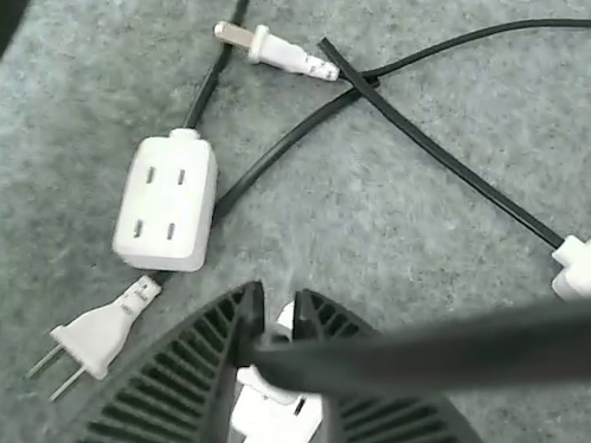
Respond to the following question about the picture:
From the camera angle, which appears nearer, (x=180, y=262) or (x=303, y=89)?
(x=180, y=262)

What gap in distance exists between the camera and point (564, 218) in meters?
0.223

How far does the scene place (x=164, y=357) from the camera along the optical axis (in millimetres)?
101

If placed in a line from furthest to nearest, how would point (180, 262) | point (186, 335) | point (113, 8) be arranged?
point (113, 8) → point (180, 262) → point (186, 335)

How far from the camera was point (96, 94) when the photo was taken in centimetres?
23.7

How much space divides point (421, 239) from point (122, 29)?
0.536 ft

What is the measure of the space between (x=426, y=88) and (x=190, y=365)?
18.1 cm

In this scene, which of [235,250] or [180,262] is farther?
[235,250]

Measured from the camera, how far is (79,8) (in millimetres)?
248

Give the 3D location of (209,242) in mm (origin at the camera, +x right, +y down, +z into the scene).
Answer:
(-36, 9, 222)

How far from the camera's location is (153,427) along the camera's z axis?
86mm

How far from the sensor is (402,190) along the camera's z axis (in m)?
0.226

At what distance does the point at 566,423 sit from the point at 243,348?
0.512 feet

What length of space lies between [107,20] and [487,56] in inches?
6.85

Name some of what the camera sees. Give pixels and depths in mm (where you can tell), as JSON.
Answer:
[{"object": "loose two-prong plug", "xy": [94, 340], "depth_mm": 200}, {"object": "white outlet socket", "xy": [165, 201], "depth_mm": 203}, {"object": "black cord", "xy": [462, 345]}]

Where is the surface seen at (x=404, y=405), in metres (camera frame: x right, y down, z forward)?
(0.019, 0.031, 0.091)

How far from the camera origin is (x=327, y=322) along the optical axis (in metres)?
0.118

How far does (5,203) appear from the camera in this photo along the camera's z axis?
0.226 m
